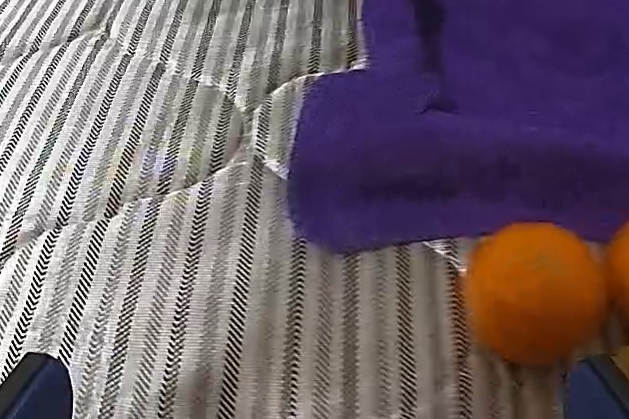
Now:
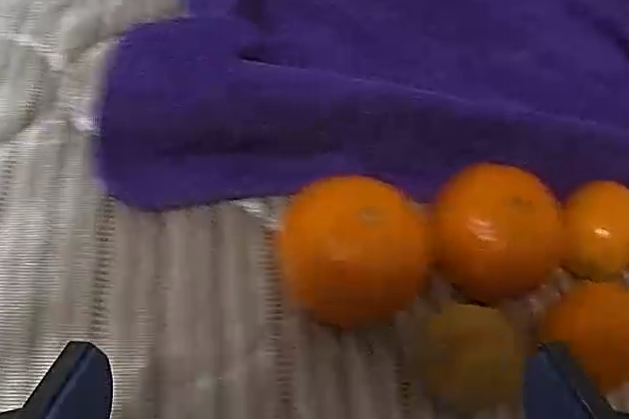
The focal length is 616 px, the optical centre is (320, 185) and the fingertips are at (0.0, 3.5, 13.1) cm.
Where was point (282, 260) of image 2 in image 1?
[467, 301]
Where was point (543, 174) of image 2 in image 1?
out of view
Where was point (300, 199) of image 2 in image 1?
[484, 242]
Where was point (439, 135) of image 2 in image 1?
[610, 179]
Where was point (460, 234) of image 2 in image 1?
out of view
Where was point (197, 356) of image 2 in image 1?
[388, 391]
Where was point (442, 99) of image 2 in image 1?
[609, 142]
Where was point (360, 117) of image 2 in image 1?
[538, 164]
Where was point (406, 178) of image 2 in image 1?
[583, 222]
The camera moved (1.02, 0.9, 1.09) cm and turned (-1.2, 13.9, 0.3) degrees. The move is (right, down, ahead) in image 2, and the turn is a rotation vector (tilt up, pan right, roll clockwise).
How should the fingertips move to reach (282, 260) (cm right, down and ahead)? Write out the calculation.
In image 1: (467, 301)
Lens distortion: too large to triangulate
Depth by eye ≈ 15.5 cm
Right of the camera = (x - centre x) × depth / focal length = (282 - 320) × 15.5 / 616 = -1.0 cm
Down from the camera = (y - centre y) × depth / focal length = (260 - 185) × 15.5 / 616 = 1.9 cm
From the fingertips = (right, down, depth) - fingertips = (-1.0, 1.9, 15.5) - (0.0, 3.5, 13.1) = (-1.0, -1.6, 2.4) cm
Is that point where the fingertips would close? no
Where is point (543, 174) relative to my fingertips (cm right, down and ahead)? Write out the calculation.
In image 1: out of view, so can't triangulate
Depth by eye ≈ 19.3 cm
Right of the camera ≈ 7.3 cm
Down from the camera ≈ -0.4 cm
From the fingertips = (right, down, depth) - fingertips = (7.3, -0.4, 19.3) - (0.0, 3.5, 13.1) = (7.3, -3.9, 6.2) cm
Is that point where the fingertips would close? no
